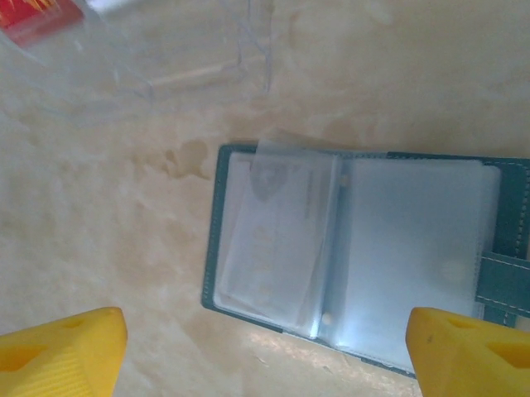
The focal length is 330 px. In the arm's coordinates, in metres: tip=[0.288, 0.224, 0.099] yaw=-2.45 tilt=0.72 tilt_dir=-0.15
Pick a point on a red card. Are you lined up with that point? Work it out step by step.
Red card: at (28, 21)
Where the gripper would land if lowered straight down: (345, 282)
Error right in the image ≈ -0.193 m
Error up in the image ≈ 0.165 m
Image right, in the arm's axes = (cos(yaw), sin(yaw)) = (cos(-2.45), sin(-2.45)) = (-0.770, -0.638)
Image up, in the arm's axes = (-sin(yaw), cos(yaw)) = (0.638, -0.770)
Move = error right · image right + error up · image up = -0.193 · (-0.770, -0.638) + 0.165 · (0.638, -0.770) = (0.254, -0.004) m
New position = tip + move = (0.288, 0.224) + (0.254, -0.004) = (0.542, 0.220) m
Distance to move = √(0.254² + (-0.004)²) = 0.254 m
Lined up (within 0.02 m)? 0.254 ≥ 0.02, so no
